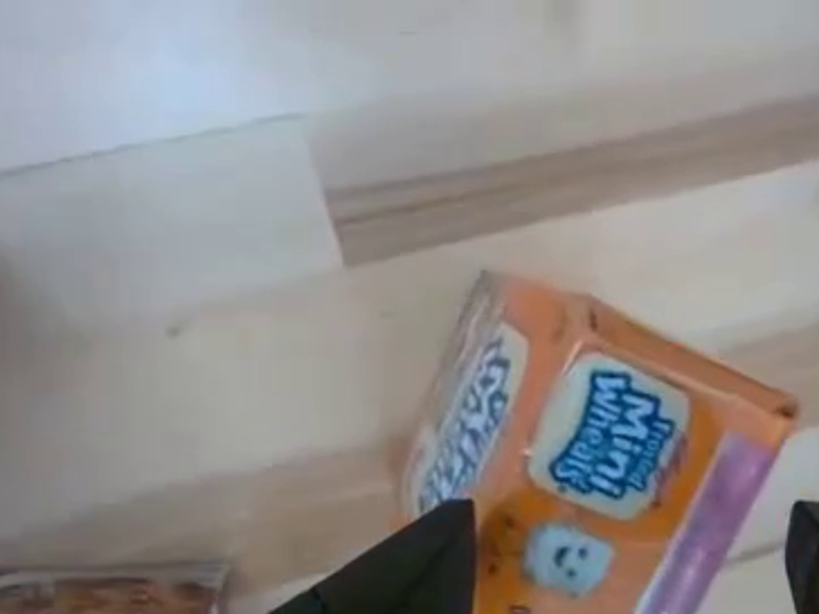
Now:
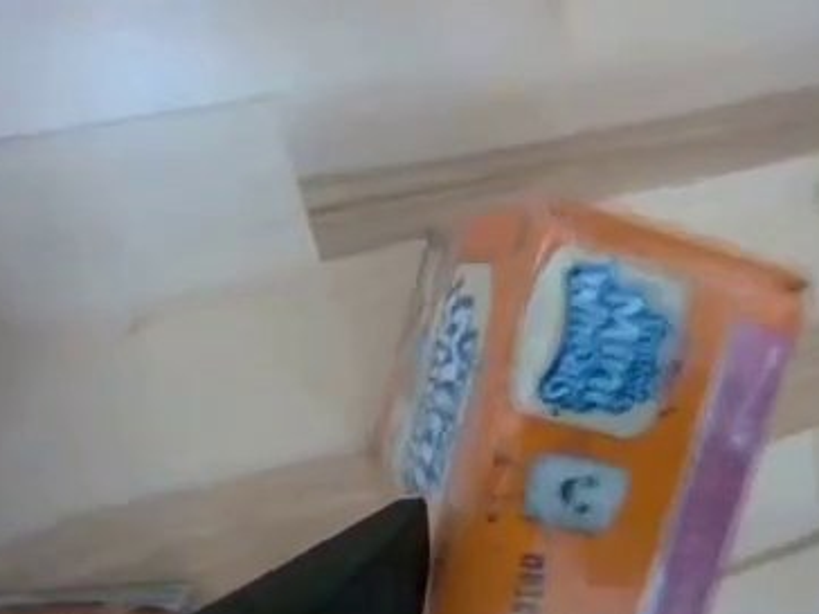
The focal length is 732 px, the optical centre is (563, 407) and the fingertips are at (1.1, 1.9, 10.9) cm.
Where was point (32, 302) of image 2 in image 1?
[84, 309]
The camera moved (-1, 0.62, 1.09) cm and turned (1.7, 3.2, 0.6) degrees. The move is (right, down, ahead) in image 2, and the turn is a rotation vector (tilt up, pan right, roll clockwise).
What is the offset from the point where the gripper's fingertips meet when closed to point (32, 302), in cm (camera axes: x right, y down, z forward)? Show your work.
Same point in image 1: (84, 309)
Lens distortion: small
With the camera's turn undone = (84, 309) rotated by (-1.7, -3.2, -0.6) degrees = (24, 333)
Disparity in y = 333 - 302 = 31 px
Pixels from centre = 333 - 407 = -74 px
Depth = (focal length * move down - pixels from centre * move ahead) / disparity = (732 * 0.62 - (-74) * 1.09) / 31 = (453.84 - (-80.66)) / 31 = 534.5 / 31 = 17.2 cm
Right of the camera: about -12.6 cm
Down from the camera: about -2.5 cm
Offset = (right, down, depth) - fingertips = (-12.6, -2.5, 17.2) - (1.1, 1.9, 10.9) = (-13.7, -4.4, 6.3) cm
Would the fingertips close on that exact spot? no
